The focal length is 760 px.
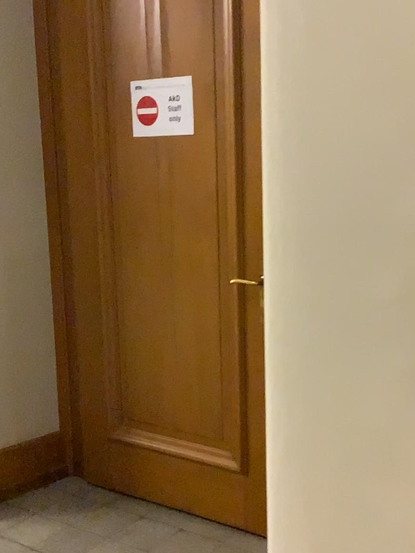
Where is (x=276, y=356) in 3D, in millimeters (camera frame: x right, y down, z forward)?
(186, 216, 2046)

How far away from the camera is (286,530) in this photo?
211 centimetres

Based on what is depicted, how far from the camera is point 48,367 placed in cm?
348

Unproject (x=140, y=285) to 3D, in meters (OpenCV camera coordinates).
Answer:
(-0.27, 0.03, 3.08)

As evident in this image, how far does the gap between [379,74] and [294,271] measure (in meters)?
0.54

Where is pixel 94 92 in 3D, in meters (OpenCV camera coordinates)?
(-0.45, -0.74, 3.04)

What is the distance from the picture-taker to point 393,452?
189 cm

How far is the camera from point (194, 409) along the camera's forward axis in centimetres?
302

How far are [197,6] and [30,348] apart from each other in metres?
1.65

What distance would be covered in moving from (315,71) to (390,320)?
64cm

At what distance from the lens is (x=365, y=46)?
1.77 m

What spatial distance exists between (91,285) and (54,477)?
919 mm

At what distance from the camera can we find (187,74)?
2783 millimetres

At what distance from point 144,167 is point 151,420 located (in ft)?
3.42

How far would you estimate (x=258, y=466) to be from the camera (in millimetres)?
2831

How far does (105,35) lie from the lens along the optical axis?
2977 millimetres

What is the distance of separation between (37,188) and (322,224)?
1775 millimetres

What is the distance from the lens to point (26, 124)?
3.27m
